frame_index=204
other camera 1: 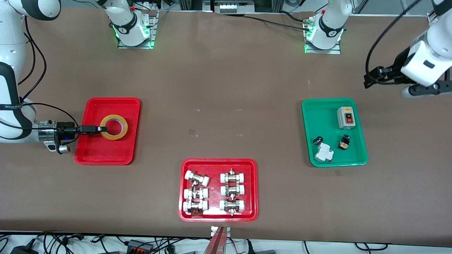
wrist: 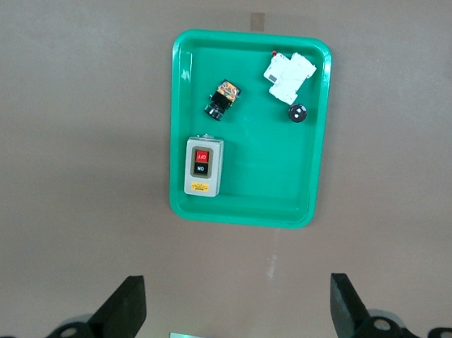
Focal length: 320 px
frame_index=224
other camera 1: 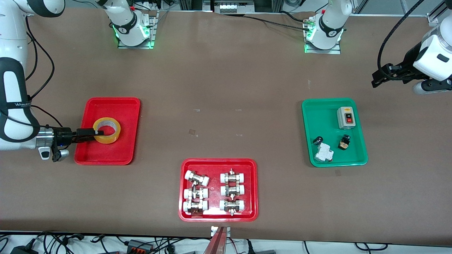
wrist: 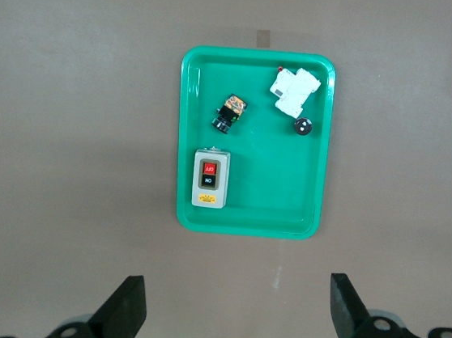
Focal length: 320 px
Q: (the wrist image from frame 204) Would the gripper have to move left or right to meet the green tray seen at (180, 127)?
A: Left
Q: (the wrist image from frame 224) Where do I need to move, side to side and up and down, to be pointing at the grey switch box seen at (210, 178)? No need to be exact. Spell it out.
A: Left by seventy-four millimetres, then up by two millimetres
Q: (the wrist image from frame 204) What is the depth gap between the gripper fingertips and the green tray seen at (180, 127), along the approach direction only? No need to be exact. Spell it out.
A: Three hundred eighty-eight millimetres
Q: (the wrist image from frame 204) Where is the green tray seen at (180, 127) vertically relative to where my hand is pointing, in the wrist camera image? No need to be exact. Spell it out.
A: Up by eighty-nine millimetres
